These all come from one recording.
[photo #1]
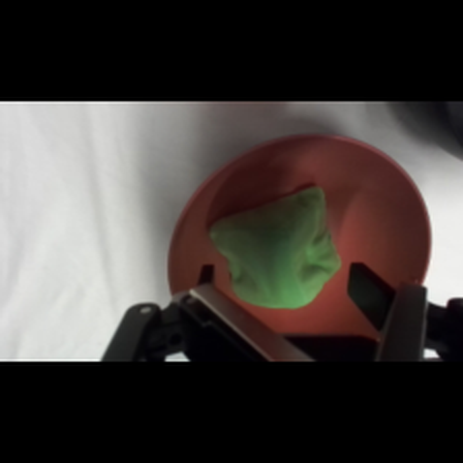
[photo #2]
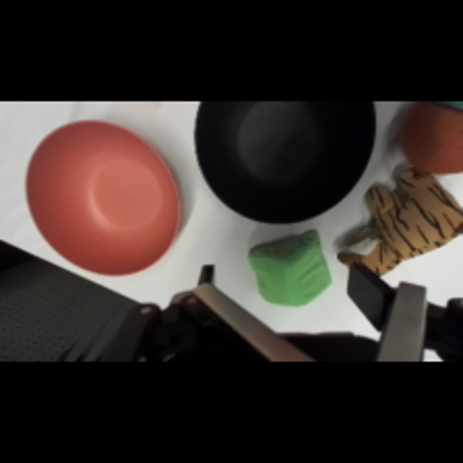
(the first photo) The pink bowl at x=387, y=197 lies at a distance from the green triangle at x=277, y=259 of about 3.4 inches.
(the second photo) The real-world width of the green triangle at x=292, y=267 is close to 3.7 inches.
